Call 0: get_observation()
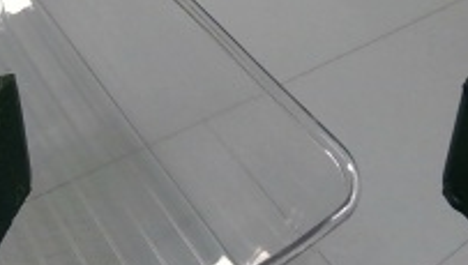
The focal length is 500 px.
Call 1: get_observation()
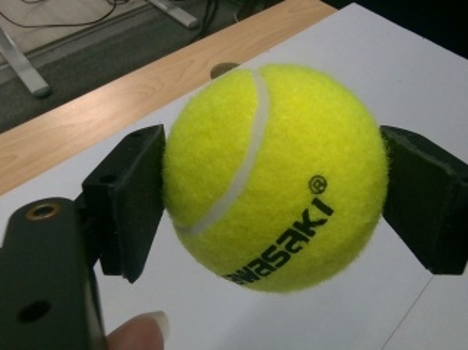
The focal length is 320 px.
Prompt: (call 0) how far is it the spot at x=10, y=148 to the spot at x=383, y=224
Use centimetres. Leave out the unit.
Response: 12.2

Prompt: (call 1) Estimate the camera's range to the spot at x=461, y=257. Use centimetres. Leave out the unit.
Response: 7.9

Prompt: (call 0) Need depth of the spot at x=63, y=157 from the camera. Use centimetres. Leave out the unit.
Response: 16.0

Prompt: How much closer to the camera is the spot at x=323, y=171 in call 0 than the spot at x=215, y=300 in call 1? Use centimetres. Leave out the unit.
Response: 5.2

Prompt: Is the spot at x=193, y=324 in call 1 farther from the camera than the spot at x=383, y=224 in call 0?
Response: Yes

